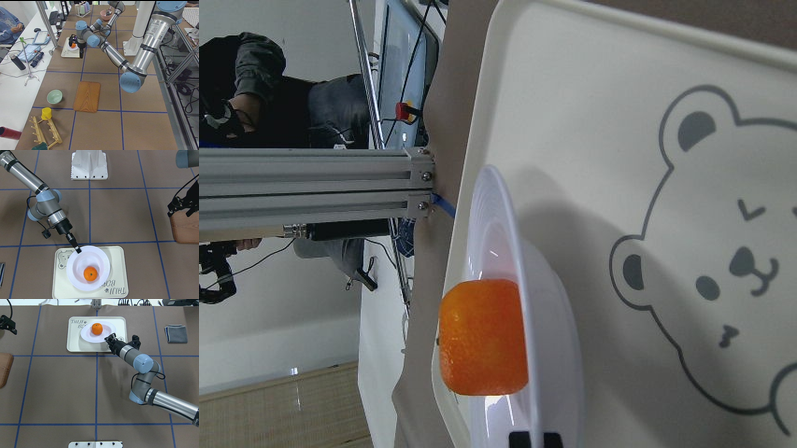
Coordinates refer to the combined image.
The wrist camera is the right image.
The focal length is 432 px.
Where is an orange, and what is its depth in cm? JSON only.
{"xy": [481, 337], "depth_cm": 20.2}
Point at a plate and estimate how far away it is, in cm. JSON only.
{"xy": [550, 318], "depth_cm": 16.8}
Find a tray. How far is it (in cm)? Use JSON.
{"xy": [619, 122], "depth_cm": 20.7}
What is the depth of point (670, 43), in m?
0.179
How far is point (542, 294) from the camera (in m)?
0.173
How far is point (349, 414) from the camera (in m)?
2.073
